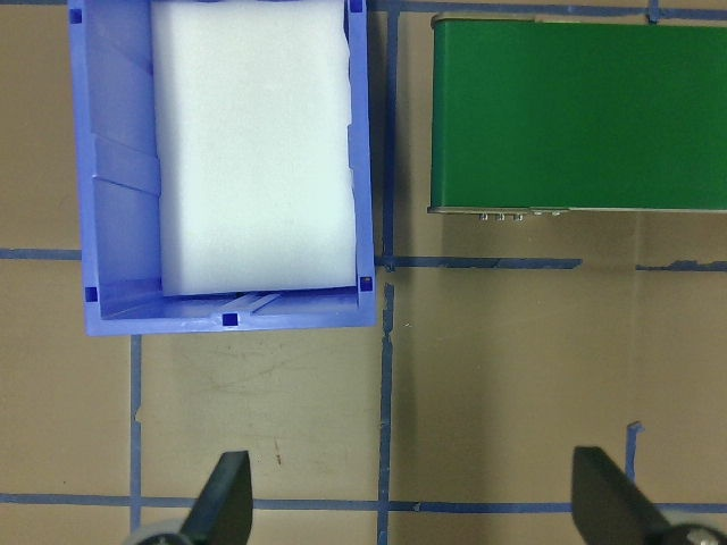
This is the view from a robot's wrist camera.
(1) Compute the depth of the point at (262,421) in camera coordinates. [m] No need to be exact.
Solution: 0.51 m from the camera.
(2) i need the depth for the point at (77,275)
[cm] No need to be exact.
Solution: Depth: 50 cm.
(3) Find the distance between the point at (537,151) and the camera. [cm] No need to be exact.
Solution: 42 cm.
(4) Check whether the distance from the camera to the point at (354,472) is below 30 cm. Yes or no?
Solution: no
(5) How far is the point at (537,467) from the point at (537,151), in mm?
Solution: Estimated: 299 mm.
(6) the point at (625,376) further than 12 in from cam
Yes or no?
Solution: yes
